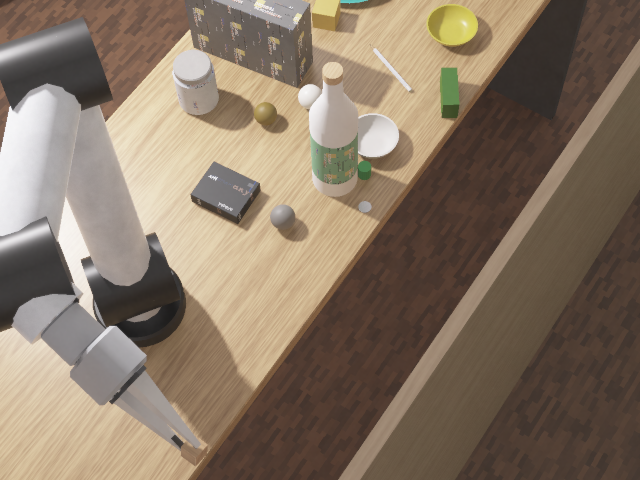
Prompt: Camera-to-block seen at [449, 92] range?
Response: 196 centimeters.

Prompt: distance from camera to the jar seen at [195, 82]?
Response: 191 centimeters.

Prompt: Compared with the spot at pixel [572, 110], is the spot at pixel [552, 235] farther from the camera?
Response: No.

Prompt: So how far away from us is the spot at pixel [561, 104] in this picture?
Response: 276 centimeters.

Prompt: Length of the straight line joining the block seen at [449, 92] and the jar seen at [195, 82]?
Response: 43 centimeters.

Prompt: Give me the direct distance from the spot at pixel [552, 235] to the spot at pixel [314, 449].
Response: 92 centimeters.

